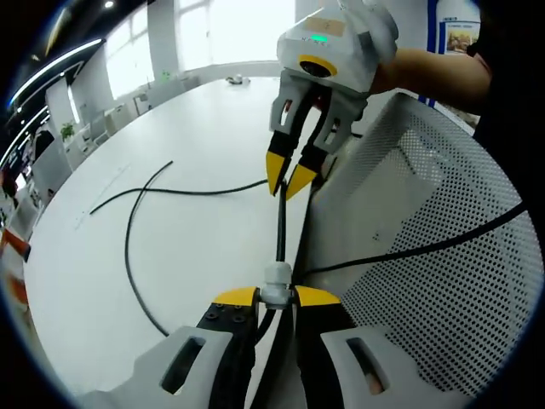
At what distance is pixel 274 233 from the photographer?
0.279 m

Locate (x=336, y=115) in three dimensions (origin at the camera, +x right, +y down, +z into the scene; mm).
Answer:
(55, -81, 140)

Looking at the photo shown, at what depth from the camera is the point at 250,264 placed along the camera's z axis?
0.244 meters

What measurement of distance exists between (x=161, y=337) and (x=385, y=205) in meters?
0.318

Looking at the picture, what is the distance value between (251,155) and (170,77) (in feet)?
8.821

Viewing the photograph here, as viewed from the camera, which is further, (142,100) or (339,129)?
(142,100)

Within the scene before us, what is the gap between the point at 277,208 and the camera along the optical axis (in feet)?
1.028

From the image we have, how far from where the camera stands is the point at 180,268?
23.4cm

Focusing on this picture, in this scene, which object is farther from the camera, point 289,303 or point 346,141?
point 346,141

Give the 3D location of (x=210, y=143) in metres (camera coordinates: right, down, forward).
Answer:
(-0.187, -0.182, 0.481)

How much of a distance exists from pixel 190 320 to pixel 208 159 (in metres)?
0.363

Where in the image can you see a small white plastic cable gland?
[277, 282]

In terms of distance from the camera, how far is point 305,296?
92mm

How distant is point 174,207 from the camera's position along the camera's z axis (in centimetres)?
31.6

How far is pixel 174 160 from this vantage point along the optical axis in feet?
1.417

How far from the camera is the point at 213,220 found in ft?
0.973

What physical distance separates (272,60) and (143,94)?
196.2 centimetres

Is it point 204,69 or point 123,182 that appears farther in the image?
point 204,69
